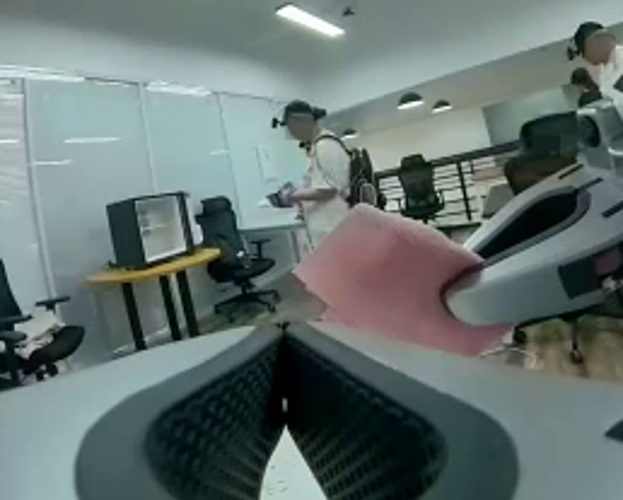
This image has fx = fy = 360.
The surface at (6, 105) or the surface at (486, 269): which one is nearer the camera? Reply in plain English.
The surface at (486, 269).
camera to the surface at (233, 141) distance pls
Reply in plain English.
That's 4.13 m.
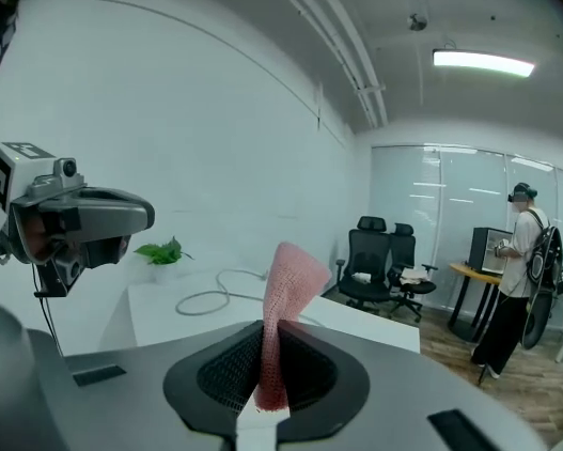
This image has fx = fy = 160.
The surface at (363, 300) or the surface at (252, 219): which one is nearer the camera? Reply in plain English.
The surface at (252, 219).
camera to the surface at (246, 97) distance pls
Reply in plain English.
That's 0.91 m.
